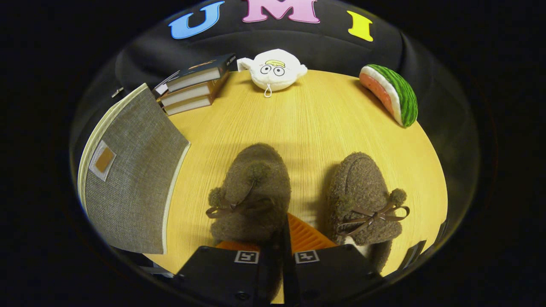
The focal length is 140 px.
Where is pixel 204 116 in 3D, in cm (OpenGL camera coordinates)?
(-18.7, 12.6, -31.0)

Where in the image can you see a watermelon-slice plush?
[390,94]

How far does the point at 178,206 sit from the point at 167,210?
27 millimetres

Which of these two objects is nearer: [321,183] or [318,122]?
[321,183]

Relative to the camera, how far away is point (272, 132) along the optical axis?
0.26m

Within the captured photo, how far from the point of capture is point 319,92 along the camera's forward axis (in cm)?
34.7

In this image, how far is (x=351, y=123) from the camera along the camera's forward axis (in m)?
0.27

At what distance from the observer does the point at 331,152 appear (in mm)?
227

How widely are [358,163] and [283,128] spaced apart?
160mm

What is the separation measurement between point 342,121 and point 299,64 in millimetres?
237

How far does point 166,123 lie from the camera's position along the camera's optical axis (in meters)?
0.17

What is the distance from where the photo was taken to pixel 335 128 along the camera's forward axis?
260mm

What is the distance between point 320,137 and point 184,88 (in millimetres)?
353

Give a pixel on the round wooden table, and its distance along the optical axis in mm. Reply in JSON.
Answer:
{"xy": [298, 123], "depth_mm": 271}

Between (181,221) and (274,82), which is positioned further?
(274,82)

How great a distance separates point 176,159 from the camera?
0.695 ft

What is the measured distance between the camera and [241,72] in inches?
18.82

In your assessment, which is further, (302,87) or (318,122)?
(302,87)

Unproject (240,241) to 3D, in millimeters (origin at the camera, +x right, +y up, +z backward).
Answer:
(-29, -74, -89)
